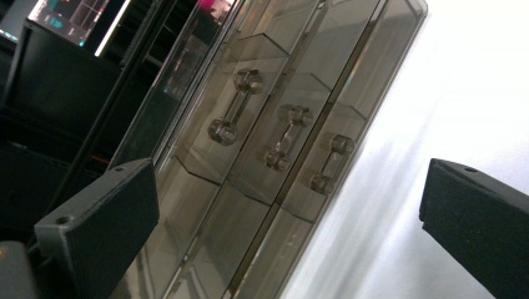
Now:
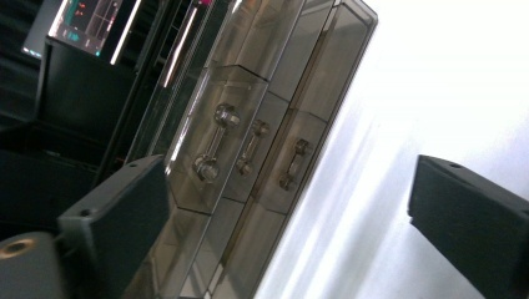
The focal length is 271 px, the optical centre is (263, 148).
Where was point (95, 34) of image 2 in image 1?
[80, 23]
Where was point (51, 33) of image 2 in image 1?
[32, 16]
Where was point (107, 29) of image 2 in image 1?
[95, 19]
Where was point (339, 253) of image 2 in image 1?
[388, 272]
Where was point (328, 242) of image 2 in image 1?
[371, 258]
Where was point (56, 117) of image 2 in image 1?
[27, 107]
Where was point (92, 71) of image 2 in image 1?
[74, 61]
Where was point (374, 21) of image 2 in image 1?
[424, 13]
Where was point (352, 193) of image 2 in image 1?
[402, 201]
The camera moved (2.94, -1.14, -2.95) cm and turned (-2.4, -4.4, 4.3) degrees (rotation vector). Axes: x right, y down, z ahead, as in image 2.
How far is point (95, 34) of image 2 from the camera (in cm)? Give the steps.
In image 1: (80, 23)
Lens distortion: small
Without the rotation = (80, 23) rotated by (2.4, 4.4, -4.3) degrees = (97, 28)
Parallax in y = 28 - 34 = -6 px, too small to triangulate
Depth ≈ 132.9 cm
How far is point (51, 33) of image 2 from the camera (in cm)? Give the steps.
In image 1: (32, 16)
Lens distortion: small
Without the rotation = (32, 16) rotated by (2.4, 4.4, -4.3) degrees = (53, 27)
Parallax in y = 27 - 33 = -6 px, too small to triangulate
Depth ≈ 125.5 cm
